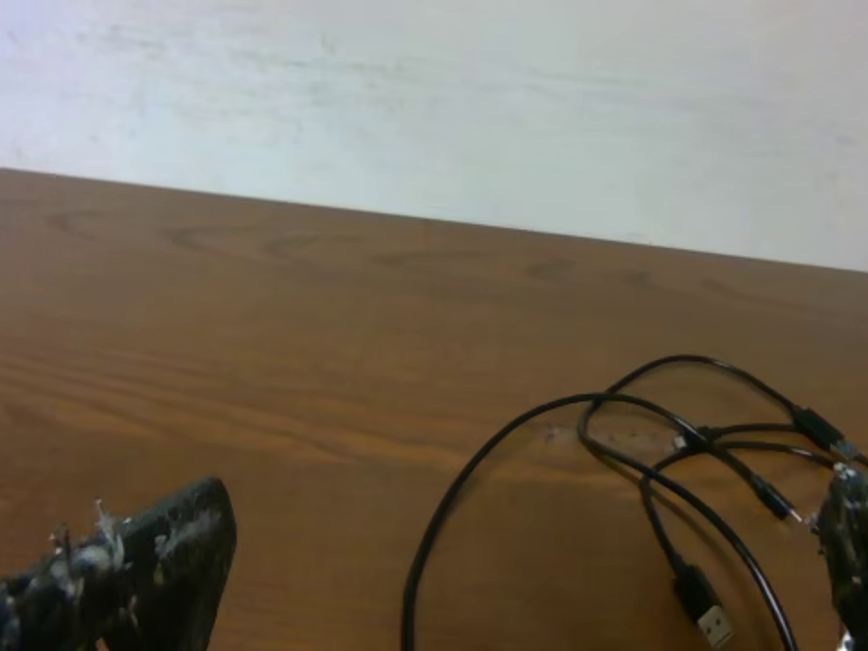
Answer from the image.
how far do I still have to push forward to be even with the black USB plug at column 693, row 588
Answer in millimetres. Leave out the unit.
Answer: 119
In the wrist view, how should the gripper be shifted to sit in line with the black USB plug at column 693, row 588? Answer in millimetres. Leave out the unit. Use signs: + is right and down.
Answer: [81, 148]
